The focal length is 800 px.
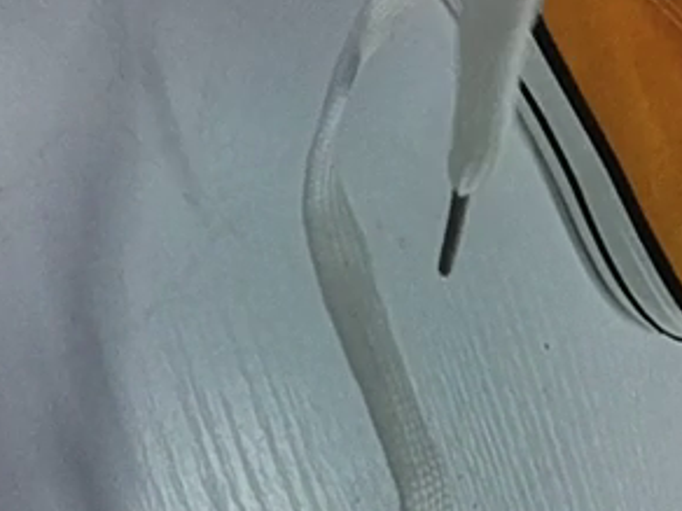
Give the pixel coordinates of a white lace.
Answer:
(379, 365)

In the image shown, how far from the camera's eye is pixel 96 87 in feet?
0.585

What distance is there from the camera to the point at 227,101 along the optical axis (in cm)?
19.0

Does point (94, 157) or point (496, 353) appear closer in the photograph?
point (94, 157)

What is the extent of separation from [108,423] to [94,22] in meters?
0.093

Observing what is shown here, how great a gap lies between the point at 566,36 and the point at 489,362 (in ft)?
0.292

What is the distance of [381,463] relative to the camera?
0.645ft

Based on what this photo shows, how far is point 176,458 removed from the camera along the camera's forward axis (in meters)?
0.178

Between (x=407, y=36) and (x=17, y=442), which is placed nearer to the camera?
(x=17, y=442)

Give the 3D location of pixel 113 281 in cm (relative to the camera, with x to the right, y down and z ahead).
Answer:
(-5.2, 0.5, 17.6)

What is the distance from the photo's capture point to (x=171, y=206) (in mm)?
183

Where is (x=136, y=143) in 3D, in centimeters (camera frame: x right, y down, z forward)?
(-4.8, -2.6, 18.1)

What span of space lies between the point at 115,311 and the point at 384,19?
103mm

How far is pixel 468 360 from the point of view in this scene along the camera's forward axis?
0.208 metres

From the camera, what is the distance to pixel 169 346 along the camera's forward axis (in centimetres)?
18.0

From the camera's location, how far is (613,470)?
22.4 cm

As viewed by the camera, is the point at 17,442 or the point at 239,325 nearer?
the point at 17,442

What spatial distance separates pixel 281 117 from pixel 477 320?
7.5 cm
